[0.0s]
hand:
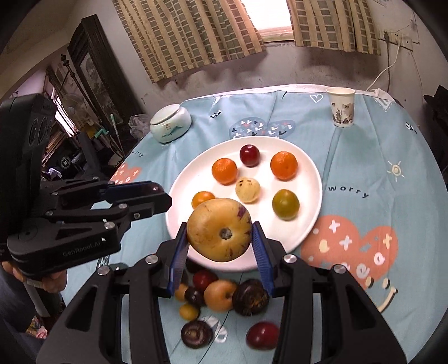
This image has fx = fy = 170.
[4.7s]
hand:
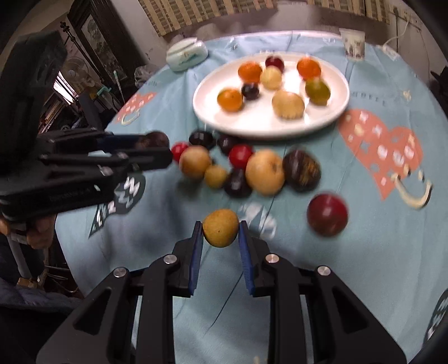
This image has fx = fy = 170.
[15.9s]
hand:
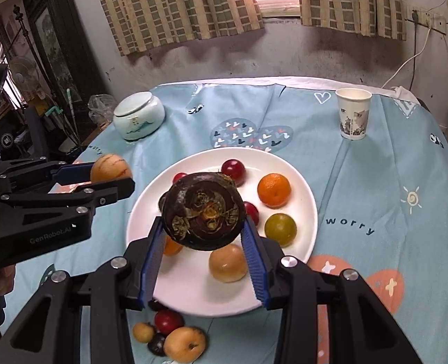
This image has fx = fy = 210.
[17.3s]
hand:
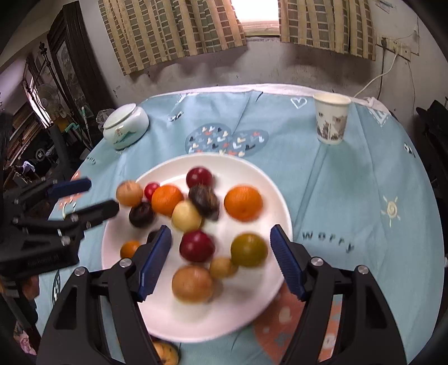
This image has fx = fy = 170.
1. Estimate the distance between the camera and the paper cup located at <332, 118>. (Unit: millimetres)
Maybe 226 millimetres.
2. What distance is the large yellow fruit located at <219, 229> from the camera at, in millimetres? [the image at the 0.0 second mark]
Around 103 millimetres.
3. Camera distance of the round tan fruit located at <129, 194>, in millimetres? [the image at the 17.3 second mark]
Its depth is about 222 millimetres.
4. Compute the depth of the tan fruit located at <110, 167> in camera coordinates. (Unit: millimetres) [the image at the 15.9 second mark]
Maybe 158 millimetres.
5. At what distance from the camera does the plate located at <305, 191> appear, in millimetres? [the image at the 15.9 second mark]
The plate located at <305, 191> sits about 264 millimetres away.
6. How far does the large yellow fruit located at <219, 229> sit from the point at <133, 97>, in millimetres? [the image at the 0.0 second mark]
I'd say 1750 millimetres.
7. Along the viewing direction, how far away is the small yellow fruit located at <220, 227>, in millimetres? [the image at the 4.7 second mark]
Depth: 108 millimetres.
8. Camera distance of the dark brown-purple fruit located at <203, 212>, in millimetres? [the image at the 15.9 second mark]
Around 107 millimetres.
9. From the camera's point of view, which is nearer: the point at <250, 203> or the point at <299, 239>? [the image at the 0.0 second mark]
The point at <299, 239> is closer to the camera.
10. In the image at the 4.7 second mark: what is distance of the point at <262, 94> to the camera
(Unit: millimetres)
Estimated at 254 millimetres.
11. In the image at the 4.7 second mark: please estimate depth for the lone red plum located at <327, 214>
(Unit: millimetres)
I'd say 119 millimetres.
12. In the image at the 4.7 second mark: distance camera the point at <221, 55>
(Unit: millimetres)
The depth is 410 millimetres.
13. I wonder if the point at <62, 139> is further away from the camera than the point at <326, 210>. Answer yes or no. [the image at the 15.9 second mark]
Yes
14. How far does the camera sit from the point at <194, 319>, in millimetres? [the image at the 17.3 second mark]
Roughly 143 millimetres from the viewpoint.
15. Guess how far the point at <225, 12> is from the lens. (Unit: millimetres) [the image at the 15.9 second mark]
Estimated at 701 millimetres.
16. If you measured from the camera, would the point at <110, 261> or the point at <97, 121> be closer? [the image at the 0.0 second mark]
Should be the point at <110, 261>.
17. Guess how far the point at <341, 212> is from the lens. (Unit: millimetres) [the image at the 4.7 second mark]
Roughly 114 millimetres.
